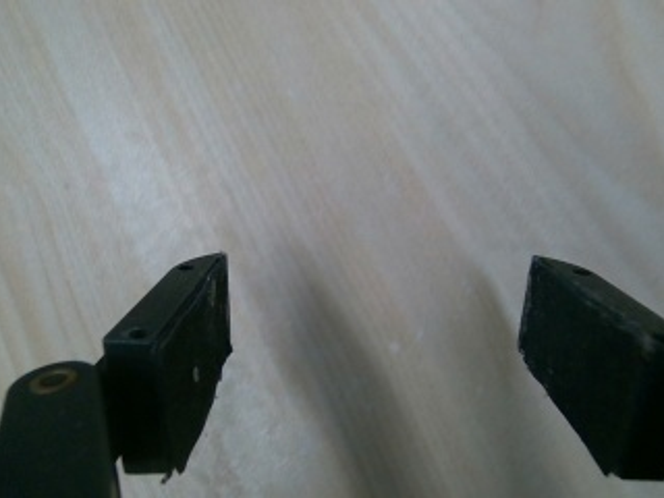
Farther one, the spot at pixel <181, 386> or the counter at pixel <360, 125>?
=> the counter at pixel <360, 125>
